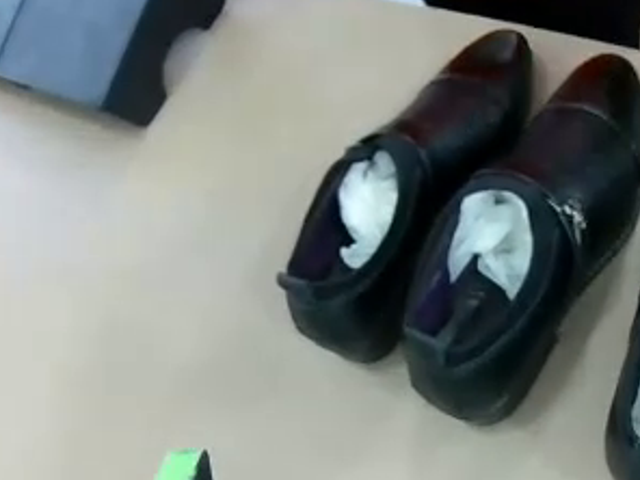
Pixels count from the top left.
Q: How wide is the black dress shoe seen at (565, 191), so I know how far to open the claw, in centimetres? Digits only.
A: 9.6
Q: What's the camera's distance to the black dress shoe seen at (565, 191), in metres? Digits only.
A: 0.442
